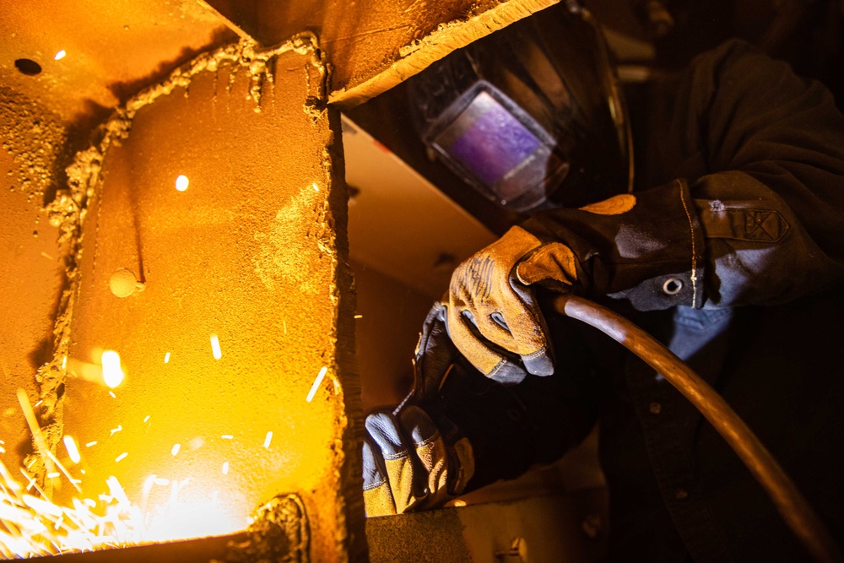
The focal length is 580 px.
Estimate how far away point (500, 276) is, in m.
0.476
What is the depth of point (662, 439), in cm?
61.5
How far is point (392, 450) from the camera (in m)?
0.509
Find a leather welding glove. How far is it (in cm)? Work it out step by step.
Location: (505, 304)
Opposite edges: (485, 375), (527, 233)
Span in pixels = √((527 - 485)² + (375 - 233)²) = 148 px
Real span ≈ 12.5 cm
Distance from the camera = focal length · real span / span in pixels = 580 · 12.5 / 148 = 49.0 cm
